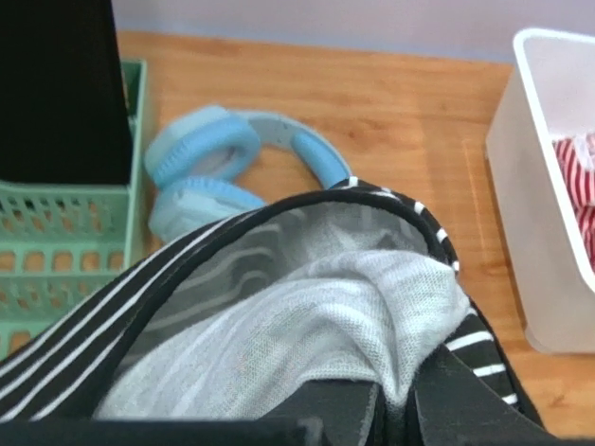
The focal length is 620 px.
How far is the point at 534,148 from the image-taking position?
58.2 centimetres

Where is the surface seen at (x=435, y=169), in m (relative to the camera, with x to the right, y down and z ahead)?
(0.171, -0.065, 0.744)

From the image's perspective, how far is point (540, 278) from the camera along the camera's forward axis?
0.573 metres

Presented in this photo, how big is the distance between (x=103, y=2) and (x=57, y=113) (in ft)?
0.353

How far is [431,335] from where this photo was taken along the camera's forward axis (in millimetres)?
99

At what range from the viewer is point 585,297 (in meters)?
0.492

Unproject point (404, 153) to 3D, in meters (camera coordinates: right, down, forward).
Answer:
(0.133, -0.085, 0.751)

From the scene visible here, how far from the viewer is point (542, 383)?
60.1 centimetres

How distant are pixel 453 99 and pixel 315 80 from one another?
0.613 ft

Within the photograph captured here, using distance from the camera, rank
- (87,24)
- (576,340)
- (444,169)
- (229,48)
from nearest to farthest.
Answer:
(87,24) < (576,340) < (444,169) < (229,48)

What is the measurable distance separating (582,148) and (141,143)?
0.436 meters

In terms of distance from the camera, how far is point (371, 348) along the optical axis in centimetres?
9.7

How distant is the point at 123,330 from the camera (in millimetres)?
161

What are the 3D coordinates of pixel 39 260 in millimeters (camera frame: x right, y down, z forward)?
(-235, 36, 618)

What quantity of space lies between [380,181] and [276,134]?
0.132 meters

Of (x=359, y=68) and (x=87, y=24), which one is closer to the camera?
(x=87, y=24)

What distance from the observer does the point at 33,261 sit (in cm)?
61.7

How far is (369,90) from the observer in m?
0.803

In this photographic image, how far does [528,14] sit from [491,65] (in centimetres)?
8.8

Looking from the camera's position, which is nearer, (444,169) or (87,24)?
(87,24)

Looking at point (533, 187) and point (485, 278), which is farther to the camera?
point (485, 278)

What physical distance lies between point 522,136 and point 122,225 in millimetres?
404

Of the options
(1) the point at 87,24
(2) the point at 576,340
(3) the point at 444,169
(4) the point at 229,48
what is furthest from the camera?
(4) the point at 229,48
